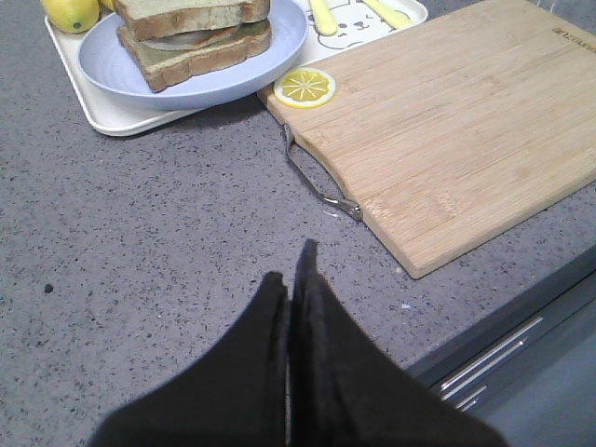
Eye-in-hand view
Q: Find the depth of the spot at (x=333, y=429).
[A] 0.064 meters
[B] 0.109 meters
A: A
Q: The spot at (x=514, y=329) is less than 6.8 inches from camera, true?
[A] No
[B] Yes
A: A
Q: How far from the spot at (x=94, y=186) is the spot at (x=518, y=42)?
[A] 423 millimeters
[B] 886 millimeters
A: A
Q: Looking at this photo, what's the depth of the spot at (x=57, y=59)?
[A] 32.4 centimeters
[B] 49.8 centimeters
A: B
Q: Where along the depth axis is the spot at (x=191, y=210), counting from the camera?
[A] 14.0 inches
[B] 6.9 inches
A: A
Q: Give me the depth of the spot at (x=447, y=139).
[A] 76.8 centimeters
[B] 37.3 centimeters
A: B
